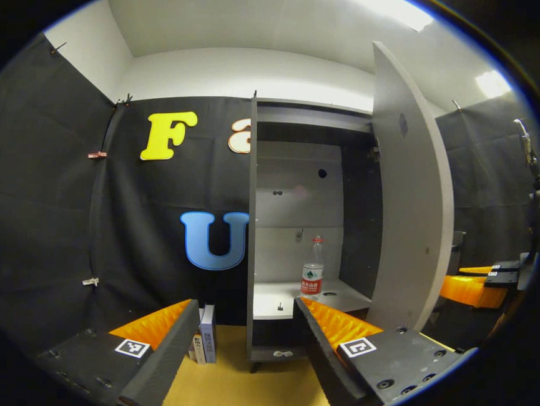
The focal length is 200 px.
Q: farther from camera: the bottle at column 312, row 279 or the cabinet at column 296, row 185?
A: The cabinet.
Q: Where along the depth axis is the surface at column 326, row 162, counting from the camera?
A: 74.9 cm.
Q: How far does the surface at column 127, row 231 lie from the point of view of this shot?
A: 73.5 cm.
